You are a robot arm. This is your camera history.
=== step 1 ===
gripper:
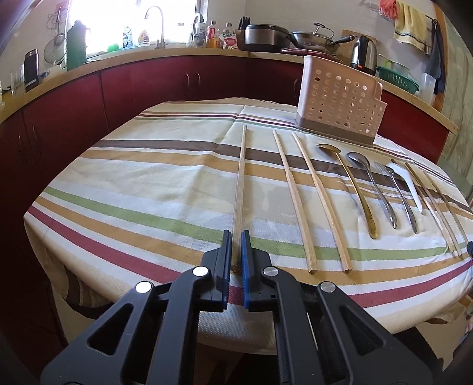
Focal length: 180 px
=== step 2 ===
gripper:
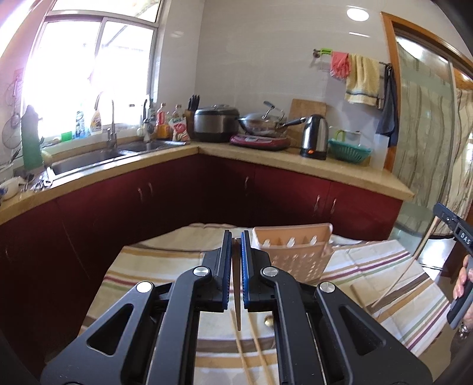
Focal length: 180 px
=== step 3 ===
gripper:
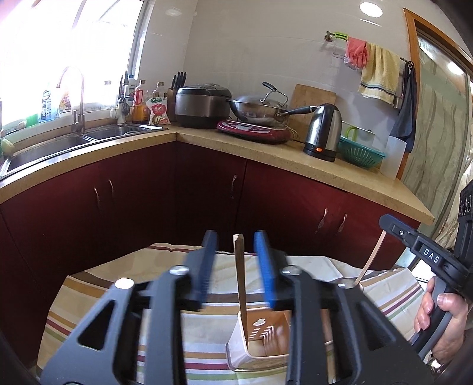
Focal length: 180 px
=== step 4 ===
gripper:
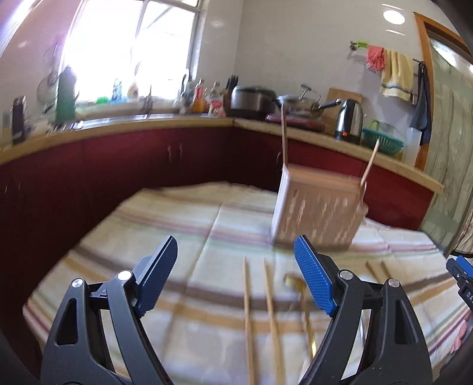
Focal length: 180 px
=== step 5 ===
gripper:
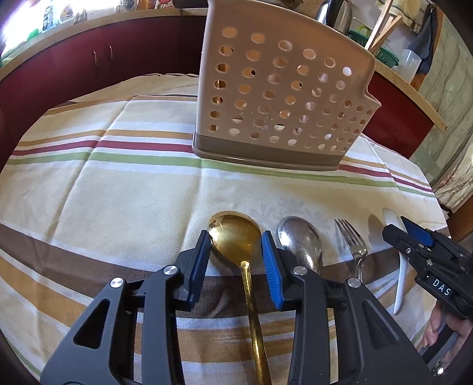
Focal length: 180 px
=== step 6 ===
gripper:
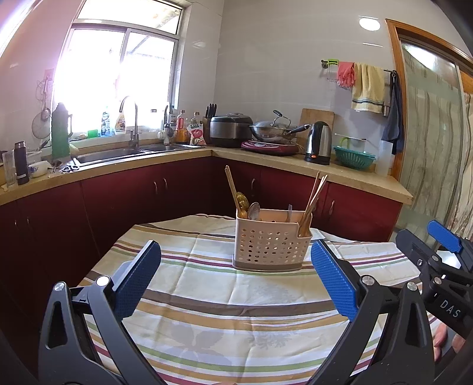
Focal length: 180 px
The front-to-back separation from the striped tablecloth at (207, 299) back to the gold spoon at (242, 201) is 92 millimeters.
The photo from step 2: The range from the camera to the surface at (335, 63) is 829 millimeters.
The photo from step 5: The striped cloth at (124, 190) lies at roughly 137 millimeters from the camera.
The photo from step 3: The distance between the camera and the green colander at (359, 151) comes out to 686 millimeters.
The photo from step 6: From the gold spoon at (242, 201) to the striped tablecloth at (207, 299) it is 236 millimeters.
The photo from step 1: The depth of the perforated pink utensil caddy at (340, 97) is 259 millimeters.
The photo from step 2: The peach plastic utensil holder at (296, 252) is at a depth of 316 millimeters.
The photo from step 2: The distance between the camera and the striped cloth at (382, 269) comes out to 398 millimeters.
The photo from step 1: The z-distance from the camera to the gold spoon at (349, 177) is 201 millimeters.
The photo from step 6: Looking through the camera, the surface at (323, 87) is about 1101 millimeters away.
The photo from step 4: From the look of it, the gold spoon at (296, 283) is 252 millimeters from the camera.
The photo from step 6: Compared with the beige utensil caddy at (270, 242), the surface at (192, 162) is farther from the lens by 622 millimeters.
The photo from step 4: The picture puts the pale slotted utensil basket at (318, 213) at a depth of 289 millimeters.
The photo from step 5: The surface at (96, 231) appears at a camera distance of 110 millimeters.
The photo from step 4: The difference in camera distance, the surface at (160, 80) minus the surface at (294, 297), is 922 millimeters.
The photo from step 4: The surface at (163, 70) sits 1139 millimeters from the camera.
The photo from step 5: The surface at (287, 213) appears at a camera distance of 156 millimeters.
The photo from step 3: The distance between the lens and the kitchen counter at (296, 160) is 587 millimeters.
